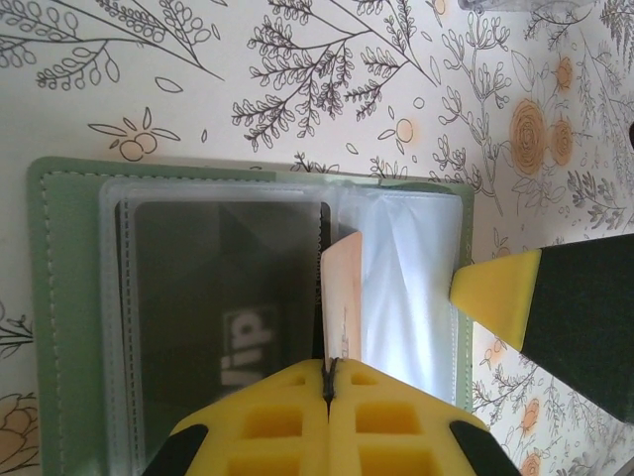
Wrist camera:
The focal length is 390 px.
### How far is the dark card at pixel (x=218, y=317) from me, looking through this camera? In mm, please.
About 105 mm

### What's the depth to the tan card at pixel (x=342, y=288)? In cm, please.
About 10.7 cm

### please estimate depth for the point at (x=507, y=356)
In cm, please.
About 20.8 cm

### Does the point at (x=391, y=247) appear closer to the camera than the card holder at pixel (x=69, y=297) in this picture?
Nope

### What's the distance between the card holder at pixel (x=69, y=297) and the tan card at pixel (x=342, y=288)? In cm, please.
About 6.6 cm

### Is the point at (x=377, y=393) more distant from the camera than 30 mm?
Yep

